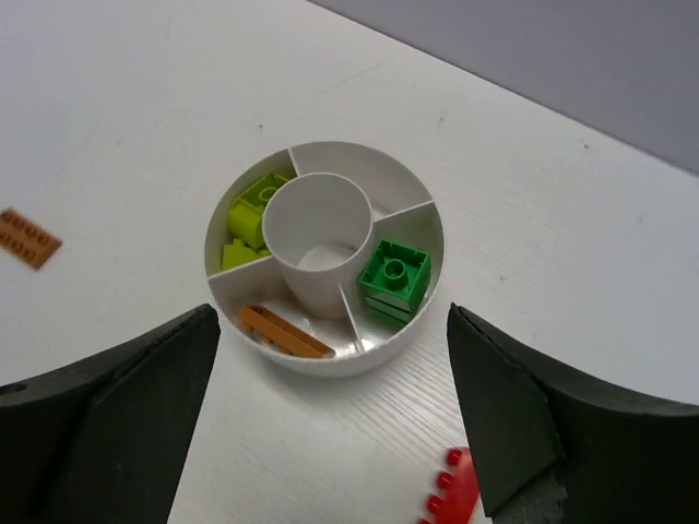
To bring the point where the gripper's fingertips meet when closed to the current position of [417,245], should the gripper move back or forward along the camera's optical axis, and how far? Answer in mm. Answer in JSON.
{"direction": "forward", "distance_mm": 126}

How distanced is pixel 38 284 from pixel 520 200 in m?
0.42

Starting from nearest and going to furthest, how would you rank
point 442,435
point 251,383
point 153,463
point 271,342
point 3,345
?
point 153,463
point 271,342
point 442,435
point 251,383
point 3,345

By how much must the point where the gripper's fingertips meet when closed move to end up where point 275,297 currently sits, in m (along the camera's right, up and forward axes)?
(-0.046, -0.004, 0.155)

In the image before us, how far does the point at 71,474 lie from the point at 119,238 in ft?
1.14

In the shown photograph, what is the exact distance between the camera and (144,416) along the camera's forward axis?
0.10 m

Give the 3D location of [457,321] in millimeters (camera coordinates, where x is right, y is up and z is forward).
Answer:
(35, -17, 140)

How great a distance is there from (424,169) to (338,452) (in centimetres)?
24.7

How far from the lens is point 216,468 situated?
0.30m

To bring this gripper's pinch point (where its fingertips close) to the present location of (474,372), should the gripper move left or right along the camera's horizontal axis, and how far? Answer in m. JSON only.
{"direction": "right", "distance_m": 0.041}

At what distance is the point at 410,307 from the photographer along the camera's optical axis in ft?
0.80

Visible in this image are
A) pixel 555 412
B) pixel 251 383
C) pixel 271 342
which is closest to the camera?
pixel 555 412

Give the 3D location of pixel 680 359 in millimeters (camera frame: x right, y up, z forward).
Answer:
(243, -67, 310)

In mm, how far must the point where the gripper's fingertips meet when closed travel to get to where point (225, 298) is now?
133

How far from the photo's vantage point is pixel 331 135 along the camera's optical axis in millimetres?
406

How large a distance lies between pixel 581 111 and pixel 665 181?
0.10 meters

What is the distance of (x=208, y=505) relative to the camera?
0.952 feet

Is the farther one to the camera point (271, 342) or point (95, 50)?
point (95, 50)

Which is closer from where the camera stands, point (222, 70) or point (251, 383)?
point (251, 383)

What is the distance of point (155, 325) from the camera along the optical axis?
343 mm

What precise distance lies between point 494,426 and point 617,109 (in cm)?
37.8

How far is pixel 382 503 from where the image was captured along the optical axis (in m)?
0.28

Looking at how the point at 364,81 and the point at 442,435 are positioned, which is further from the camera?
the point at 364,81

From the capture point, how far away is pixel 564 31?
0.35 metres

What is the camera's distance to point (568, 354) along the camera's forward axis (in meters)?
0.32

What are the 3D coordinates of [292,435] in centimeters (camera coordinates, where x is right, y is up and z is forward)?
(-4.1, -11.9, 30.5)

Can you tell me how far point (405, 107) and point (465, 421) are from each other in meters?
0.35
